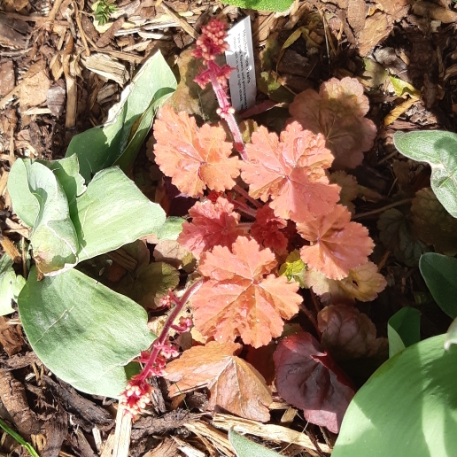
**Measure the width of the pink flower stalk at 157,356 from the image.**
15 millimeters.

**Does the reddish leaf at 243,295 measure less than 100 millimeters from side to side?
(A) Yes
(B) No**
A

**Tell me the width of the broad green leaf at 82,330 in the real world.
(A) 113 millimeters
(B) 62 millimeters**
B

**How wide must the gripper open to fit around the wood chip at 266,431?**
10 millimeters.

